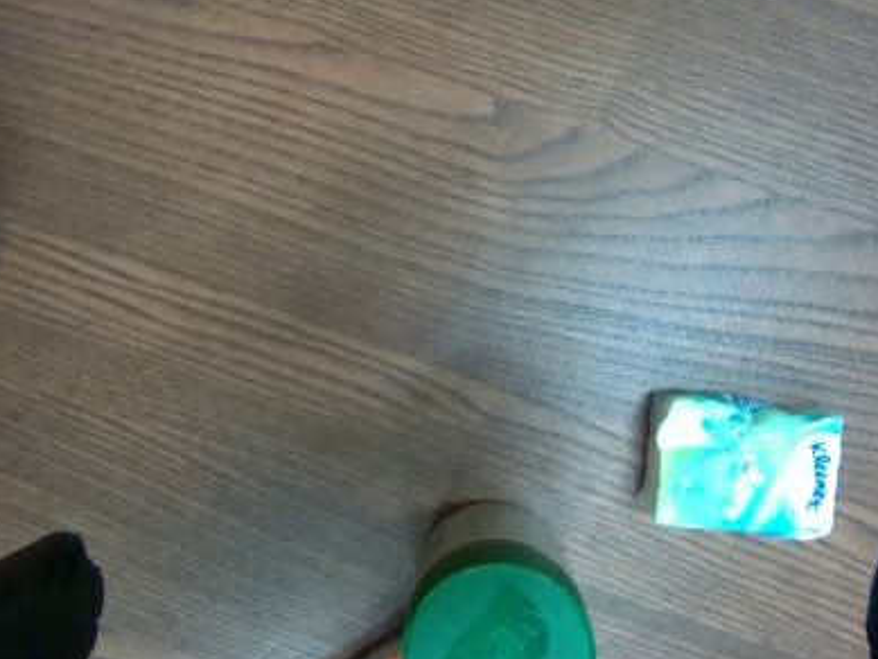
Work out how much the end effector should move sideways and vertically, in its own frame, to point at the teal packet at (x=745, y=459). right 11.8 cm, down 10.8 cm
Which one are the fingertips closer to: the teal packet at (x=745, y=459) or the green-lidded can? the green-lidded can
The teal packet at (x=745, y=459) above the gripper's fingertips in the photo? yes
